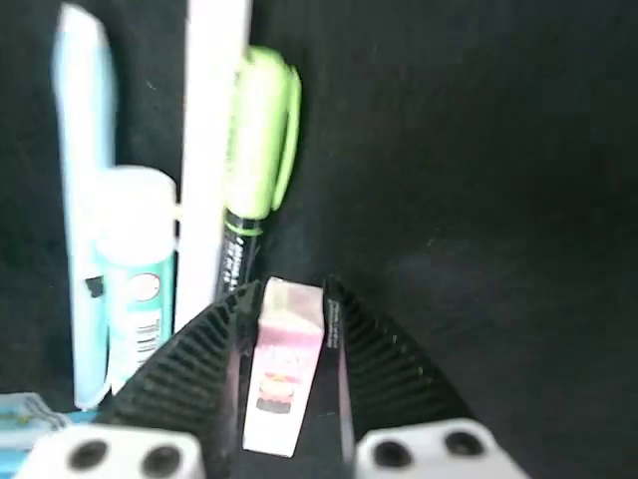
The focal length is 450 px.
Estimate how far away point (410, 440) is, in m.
0.08
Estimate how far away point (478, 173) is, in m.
0.13
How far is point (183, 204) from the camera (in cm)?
13.3
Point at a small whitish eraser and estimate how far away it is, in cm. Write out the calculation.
Position in the image: (291, 319)
Endpoints: (253, 363), (314, 373)
Apparent size = √((314 - 253)² + (373 - 363)²) = 62 px
True size ≈ 1.8 cm
Distance = focal length × true size / apparent size = 450 × 1.8 / 62 = 13.1 cm
